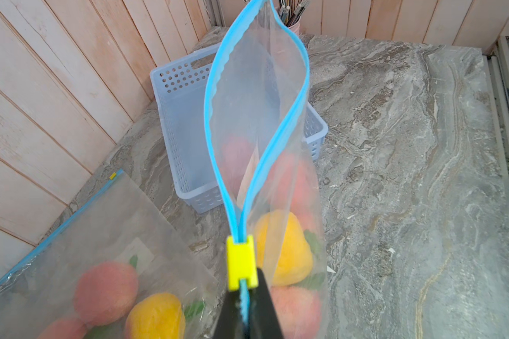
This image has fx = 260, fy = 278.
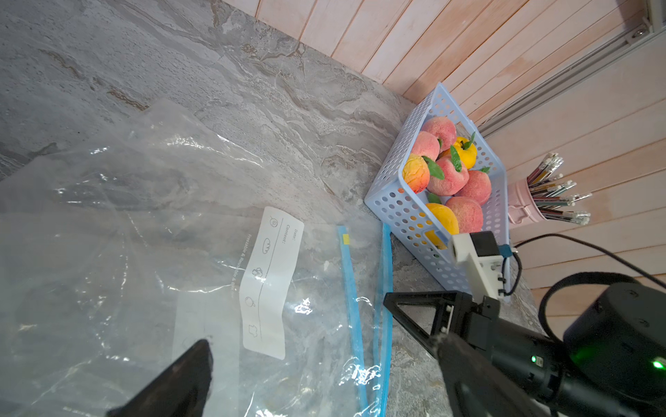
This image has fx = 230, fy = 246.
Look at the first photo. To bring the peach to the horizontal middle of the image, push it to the right.
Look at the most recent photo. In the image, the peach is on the right.
